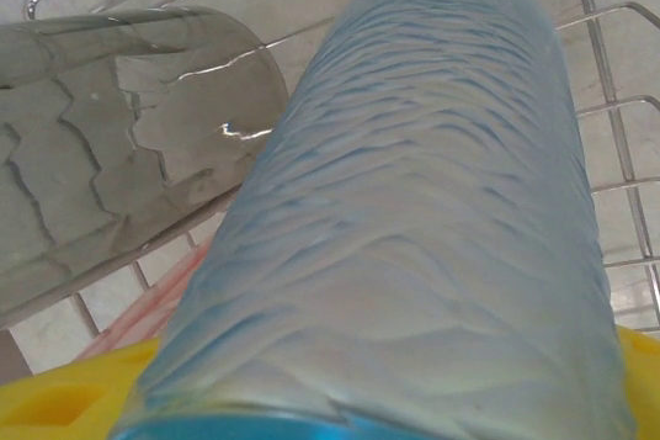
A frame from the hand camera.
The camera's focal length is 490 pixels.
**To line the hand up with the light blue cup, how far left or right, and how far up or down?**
Right by 0.2cm, up by 3.3cm.

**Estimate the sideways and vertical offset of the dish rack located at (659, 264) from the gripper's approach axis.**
Right by 12.1cm, down by 5.3cm.

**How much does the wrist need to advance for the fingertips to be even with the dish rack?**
10.0cm.

